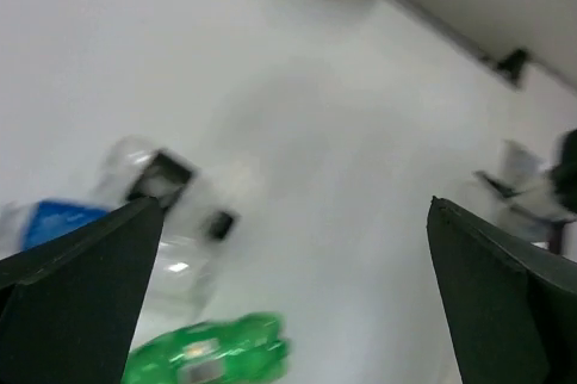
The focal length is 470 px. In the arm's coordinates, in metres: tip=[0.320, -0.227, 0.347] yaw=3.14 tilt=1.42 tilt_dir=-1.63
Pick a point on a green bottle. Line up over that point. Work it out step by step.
Green bottle: pixel (204, 358)
Going straight down, the gripper lands at: (195, 343)
Offset right in the picture: about 0.008 m
Offset up in the picture: about -0.011 m
Picture right, in the arm's axes = (cos(yaw), sin(yaw)) = (cos(3.14), sin(3.14)) = (-1.000, 0.002)
Picture up, in the arm's axes = (-sin(yaw), cos(yaw)) = (-0.002, -1.000)
Move = offset right * picture right + offset up * picture up = 0.008 * (-1.000, 0.002) + (-0.011) * (-0.002, -1.000) = (-0.008, 0.011) m
New position = tip + move = (0.320, -0.227) + (-0.008, 0.011) = (0.312, -0.216) m
Distance to move = sqrt((-0.008)^2 + 0.011^2) = 0.014 m
Already lined up (within 0.02 m)? 0.014 < 0.02, so yes
